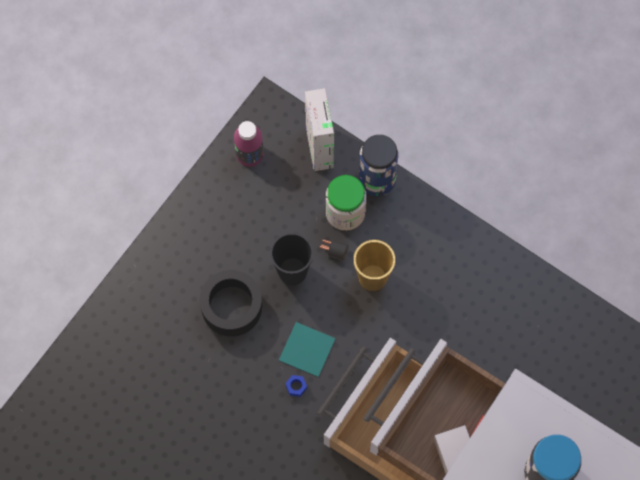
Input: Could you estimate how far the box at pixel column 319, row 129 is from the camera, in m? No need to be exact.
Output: 3.0
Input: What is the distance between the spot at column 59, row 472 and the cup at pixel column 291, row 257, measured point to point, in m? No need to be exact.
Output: 0.6
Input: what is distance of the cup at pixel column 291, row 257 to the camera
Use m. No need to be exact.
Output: 3.1
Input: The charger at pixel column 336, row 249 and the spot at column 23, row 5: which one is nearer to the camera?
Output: charger at pixel column 336, row 249
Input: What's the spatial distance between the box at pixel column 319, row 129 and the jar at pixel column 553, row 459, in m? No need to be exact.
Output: 0.7
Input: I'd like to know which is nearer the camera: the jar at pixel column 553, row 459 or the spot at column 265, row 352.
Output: jar at pixel column 553, row 459
